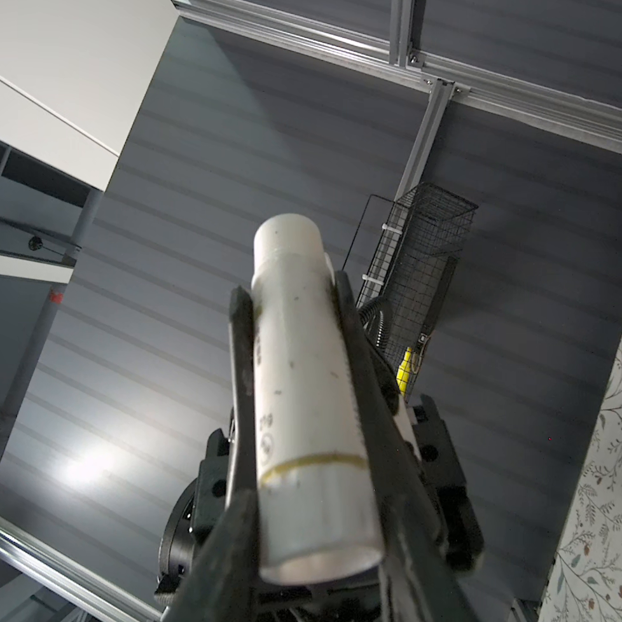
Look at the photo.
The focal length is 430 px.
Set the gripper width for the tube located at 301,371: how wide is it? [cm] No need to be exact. 2 cm.
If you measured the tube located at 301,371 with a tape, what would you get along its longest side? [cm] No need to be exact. 9 cm.
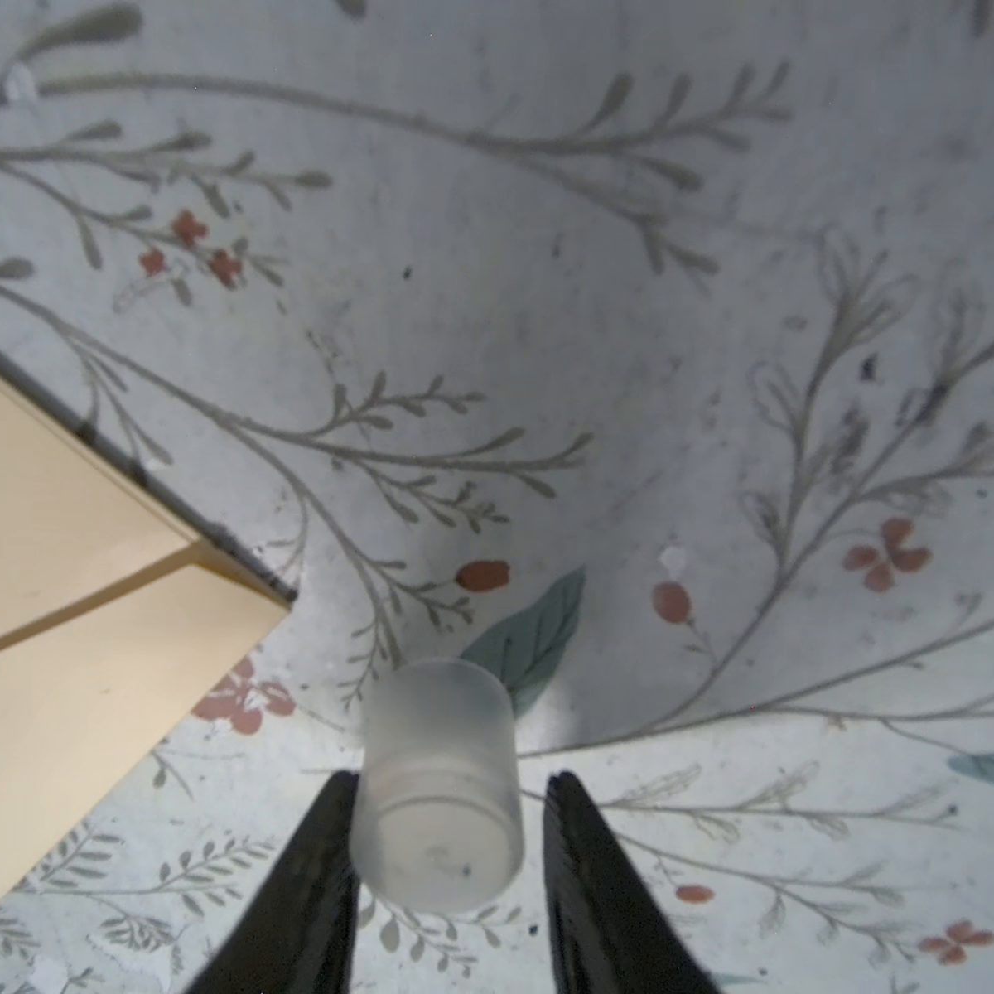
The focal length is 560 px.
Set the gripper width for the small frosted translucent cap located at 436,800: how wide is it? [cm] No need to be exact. 2 cm.
